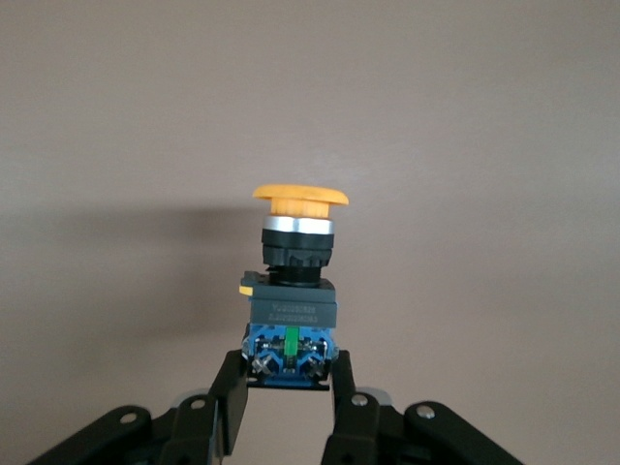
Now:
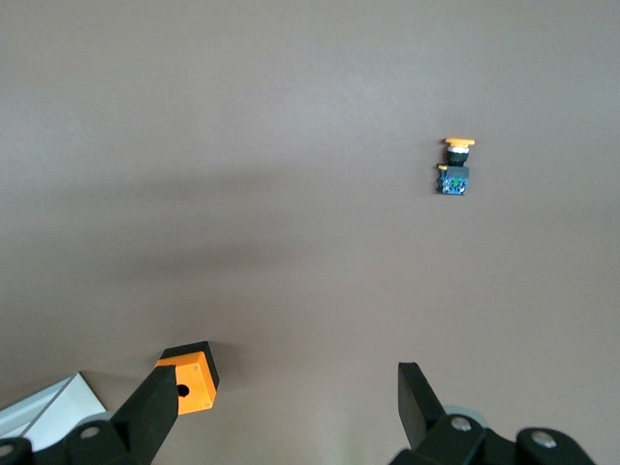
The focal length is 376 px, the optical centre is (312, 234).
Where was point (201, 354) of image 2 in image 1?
out of view
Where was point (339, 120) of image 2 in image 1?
hidden
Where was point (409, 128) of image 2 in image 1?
[402, 238]
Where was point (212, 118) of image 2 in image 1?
[84, 208]
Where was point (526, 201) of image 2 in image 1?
[573, 352]
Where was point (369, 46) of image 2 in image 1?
[345, 113]
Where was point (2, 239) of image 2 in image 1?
out of view
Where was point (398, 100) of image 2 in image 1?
[387, 196]
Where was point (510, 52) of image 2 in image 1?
[549, 137]
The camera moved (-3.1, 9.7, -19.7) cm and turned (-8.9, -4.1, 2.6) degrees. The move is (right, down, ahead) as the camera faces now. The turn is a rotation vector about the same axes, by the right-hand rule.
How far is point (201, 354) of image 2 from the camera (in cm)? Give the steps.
In image 1: out of view, so can't triangulate
Depth ~ 55.5 cm
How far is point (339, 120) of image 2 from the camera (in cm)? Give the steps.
In image 1: hidden, so can't triangulate
Depth ~ 51.9 cm
